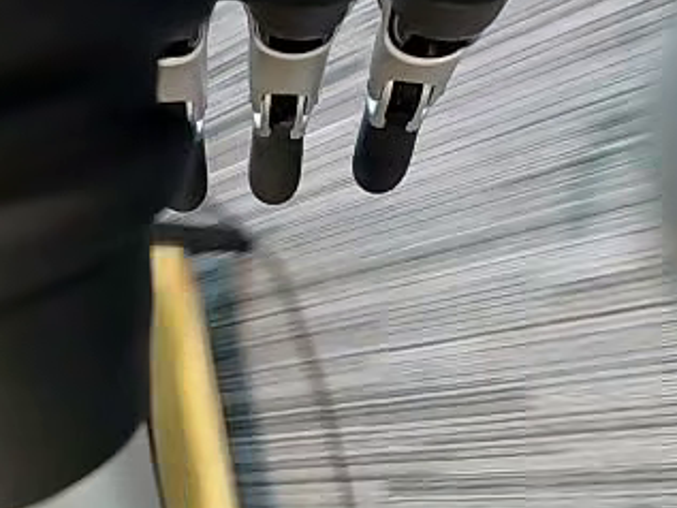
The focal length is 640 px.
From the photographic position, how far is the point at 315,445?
0.682m

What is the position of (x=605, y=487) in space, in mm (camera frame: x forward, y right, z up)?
(554, 210, -188)

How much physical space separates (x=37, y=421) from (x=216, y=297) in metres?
0.700

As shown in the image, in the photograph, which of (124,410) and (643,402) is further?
(643,402)

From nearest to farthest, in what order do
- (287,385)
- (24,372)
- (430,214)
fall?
(24,372) < (430,214) < (287,385)

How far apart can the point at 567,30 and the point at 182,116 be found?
0.563 metres

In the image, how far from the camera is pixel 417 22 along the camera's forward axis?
0.118 meters

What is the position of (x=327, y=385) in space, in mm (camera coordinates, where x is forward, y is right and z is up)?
(675, -13, -139)

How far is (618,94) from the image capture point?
54.3cm

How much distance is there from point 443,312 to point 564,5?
28.0cm

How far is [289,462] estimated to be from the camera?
2.285 feet

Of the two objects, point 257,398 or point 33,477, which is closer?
point 33,477

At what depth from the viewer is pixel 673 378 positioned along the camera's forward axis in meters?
0.530

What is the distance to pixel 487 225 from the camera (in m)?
0.594

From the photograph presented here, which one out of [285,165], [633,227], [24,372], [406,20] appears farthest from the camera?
[633,227]

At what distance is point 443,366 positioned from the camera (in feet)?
2.025

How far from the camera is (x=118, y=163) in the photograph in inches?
1.98

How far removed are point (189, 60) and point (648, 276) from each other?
0.495m

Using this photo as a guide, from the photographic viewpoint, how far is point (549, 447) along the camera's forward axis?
22.56 inches

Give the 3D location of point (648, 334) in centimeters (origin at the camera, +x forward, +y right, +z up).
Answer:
(53.7, 23.5, -6.2)

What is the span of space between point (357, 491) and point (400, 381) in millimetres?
127

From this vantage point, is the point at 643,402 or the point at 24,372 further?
the point at 643,402

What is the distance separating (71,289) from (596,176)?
1.812 ft
